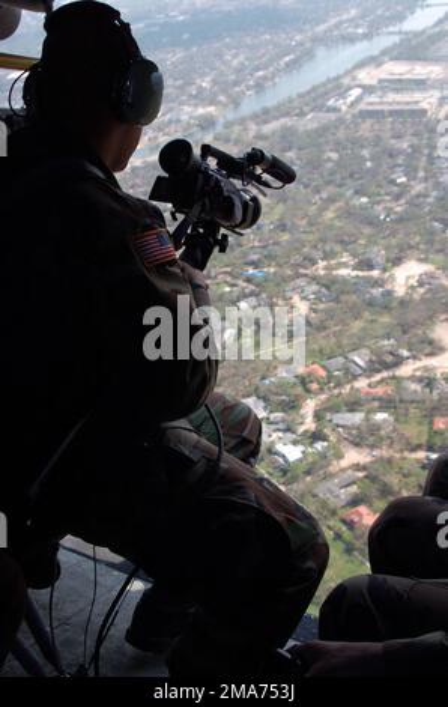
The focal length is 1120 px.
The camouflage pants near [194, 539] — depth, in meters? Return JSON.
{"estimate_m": 1.956}
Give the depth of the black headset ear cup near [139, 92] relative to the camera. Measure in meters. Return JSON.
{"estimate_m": 1.917}
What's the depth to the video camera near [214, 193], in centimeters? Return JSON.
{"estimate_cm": 216.0}
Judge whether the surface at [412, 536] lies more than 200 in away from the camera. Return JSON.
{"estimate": false}
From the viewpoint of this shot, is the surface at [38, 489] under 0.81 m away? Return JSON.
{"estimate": false}
